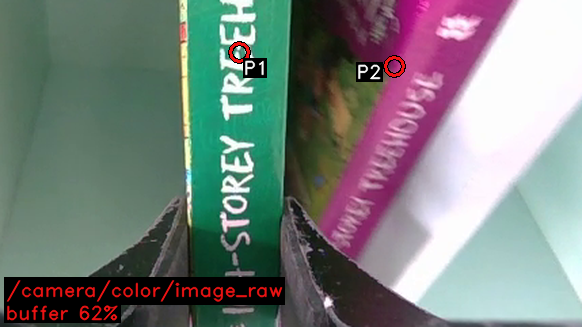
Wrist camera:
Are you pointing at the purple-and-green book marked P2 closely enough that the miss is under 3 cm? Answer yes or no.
No
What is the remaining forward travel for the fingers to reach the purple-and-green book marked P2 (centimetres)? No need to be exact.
~2 cm
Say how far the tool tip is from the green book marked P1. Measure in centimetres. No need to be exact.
~6 cm
